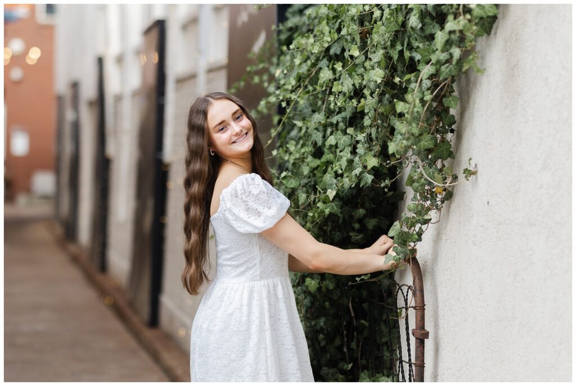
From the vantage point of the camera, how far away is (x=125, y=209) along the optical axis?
9.16m

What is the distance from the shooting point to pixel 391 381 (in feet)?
9.14

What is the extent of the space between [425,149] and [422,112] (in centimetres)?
15

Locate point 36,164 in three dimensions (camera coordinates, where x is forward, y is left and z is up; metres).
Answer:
(25.66, 8.50, 0.95)

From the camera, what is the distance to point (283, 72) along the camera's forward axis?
10.6 ft

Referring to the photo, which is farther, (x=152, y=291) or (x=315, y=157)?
(x=152, y=291)

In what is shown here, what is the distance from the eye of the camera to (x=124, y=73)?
29.8 feet

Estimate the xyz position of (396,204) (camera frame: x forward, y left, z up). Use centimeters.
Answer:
(286, -41, -4)

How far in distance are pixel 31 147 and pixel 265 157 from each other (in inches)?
914

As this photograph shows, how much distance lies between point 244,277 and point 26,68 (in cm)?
2422

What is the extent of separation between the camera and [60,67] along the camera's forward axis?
16875 millimetres

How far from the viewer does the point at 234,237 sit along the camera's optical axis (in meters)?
2.49

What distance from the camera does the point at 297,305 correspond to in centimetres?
318

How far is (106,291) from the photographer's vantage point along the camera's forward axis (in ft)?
28.7

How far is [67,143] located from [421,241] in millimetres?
13548

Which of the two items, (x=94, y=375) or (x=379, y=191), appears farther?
(x=94, y=375)

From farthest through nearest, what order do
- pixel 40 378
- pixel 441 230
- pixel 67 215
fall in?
pixel 67 215, pixel 40 378, pixel 441 230

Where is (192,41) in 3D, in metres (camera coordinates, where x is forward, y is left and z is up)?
(6.36, 0.80, 1.27)

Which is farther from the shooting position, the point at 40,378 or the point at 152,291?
the point at 152,291

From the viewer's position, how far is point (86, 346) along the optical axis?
6.49 m

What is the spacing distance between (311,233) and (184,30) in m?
4.09

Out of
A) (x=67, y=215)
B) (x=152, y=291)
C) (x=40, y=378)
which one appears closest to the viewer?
(x=40, y=378)

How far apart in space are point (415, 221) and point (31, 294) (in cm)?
759
